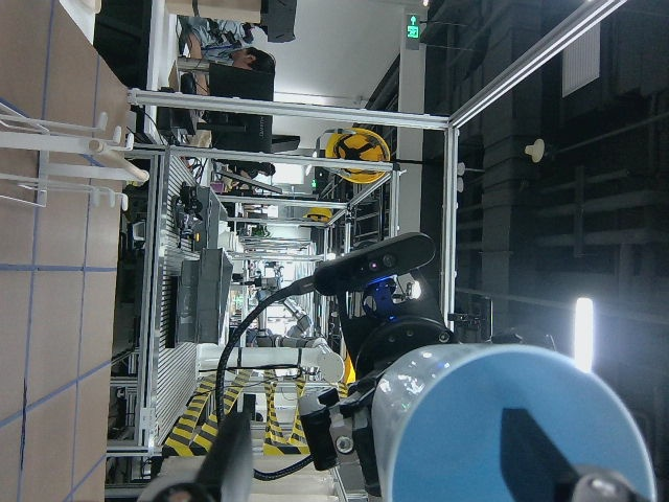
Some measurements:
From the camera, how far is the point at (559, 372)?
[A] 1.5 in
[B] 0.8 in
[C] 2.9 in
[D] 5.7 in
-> D
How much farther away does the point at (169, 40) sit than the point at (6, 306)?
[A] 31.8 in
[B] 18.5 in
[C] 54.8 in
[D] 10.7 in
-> C
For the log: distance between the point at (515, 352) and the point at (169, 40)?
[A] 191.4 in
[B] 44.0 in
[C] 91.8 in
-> C
